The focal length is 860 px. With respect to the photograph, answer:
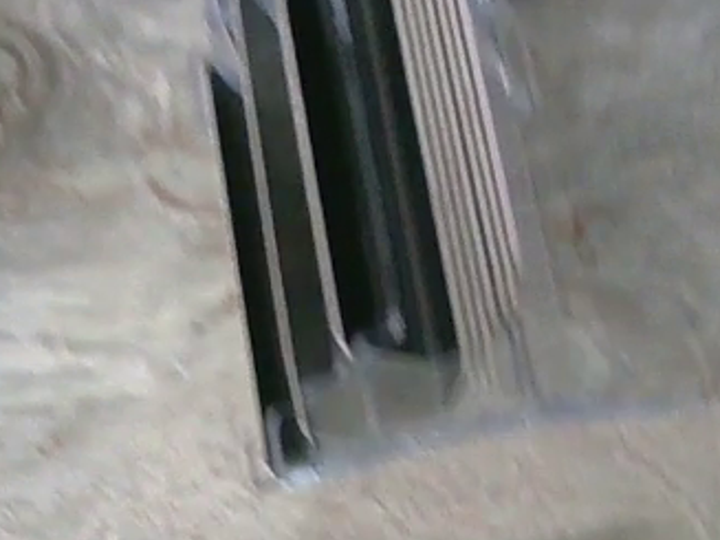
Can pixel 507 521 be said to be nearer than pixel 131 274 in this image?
Yes

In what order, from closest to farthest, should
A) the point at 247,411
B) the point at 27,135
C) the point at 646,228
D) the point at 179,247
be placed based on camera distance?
the point at 646,228 → the point at 247,411 → the point at 179,247 → the point at 27,135

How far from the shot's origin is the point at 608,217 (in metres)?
0.19

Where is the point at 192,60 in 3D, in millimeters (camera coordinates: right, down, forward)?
(-49, -61, 262)

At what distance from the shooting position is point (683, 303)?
176mm

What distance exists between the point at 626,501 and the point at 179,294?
140mm

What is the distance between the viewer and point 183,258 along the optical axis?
255mm

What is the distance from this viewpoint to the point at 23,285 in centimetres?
29.3

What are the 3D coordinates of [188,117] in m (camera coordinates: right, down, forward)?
(-0.050, -0.044, 0.260)

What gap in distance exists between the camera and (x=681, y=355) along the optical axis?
6.89 inches

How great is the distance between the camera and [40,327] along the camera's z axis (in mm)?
286

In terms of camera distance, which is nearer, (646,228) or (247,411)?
(646,228)

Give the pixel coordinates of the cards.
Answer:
(353, 133)

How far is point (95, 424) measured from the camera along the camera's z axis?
0.27 metres

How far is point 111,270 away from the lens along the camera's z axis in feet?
0.89

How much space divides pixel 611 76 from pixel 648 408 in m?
0.07

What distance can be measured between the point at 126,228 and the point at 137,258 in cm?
1.1
